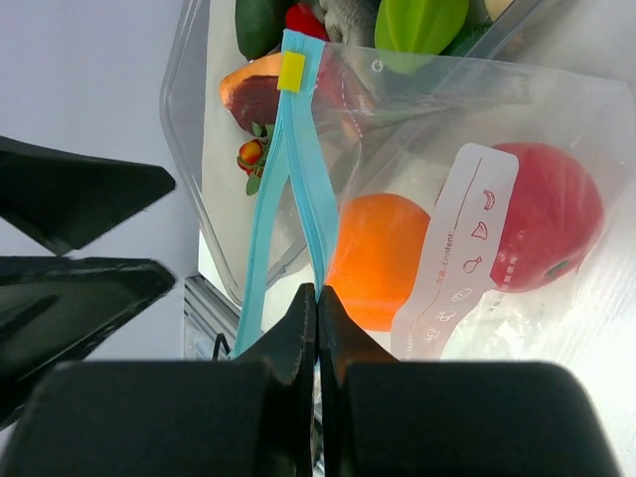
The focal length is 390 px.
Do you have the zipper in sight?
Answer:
yes
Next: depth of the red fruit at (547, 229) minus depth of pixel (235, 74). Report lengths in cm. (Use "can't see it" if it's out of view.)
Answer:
around -26.4 cm
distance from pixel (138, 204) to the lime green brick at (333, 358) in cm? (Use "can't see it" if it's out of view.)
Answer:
can't see it
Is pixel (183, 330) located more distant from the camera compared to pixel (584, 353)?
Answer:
yes
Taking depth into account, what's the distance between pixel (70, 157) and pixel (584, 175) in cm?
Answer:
around 27.5 cm
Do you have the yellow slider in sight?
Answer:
yes
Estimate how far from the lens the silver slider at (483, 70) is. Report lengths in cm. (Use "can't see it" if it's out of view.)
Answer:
can't see it
